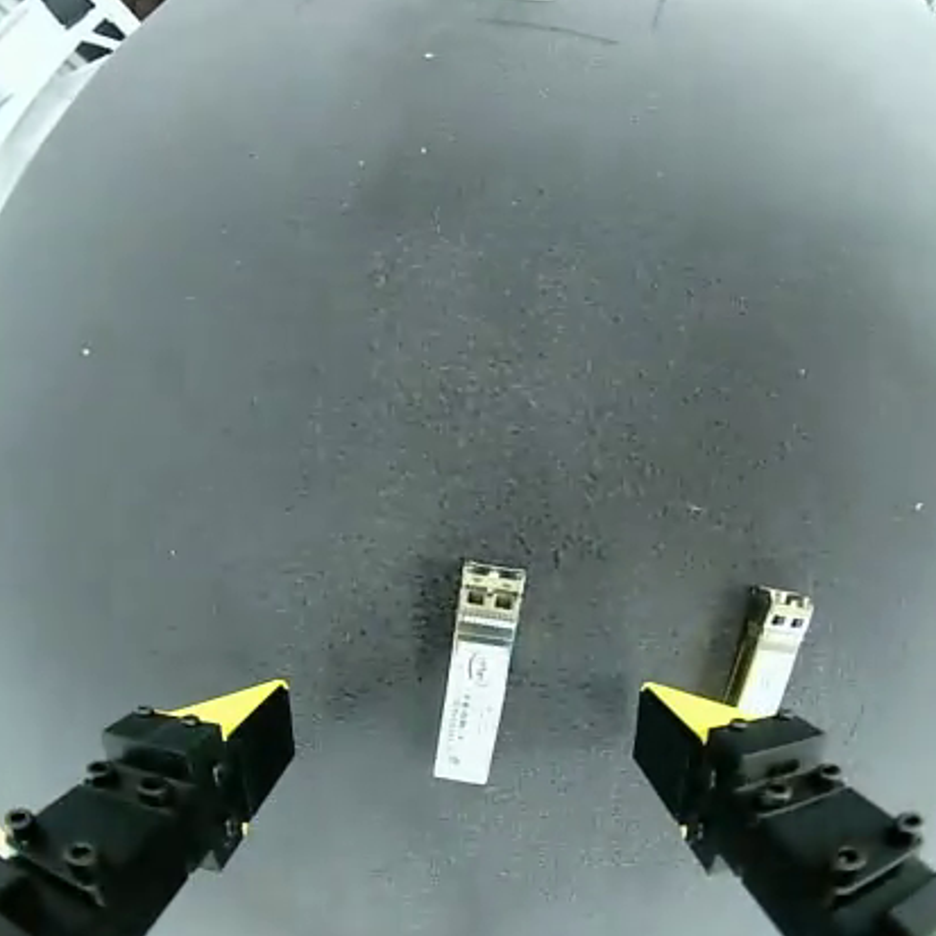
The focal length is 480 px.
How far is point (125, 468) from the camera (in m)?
0.126
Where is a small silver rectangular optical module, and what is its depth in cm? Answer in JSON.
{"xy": [481, 671], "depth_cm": 10.8}
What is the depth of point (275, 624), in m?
0.120
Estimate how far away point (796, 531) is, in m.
0.106
